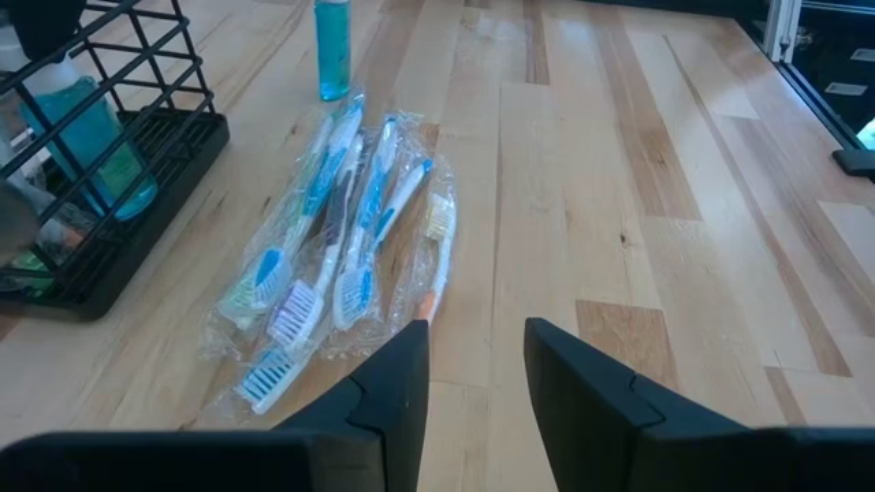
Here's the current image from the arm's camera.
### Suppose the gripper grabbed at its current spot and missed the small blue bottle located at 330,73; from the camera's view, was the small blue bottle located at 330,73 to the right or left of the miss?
Left

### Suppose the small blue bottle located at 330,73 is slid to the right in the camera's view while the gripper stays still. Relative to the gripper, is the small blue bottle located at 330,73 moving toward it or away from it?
Toward it

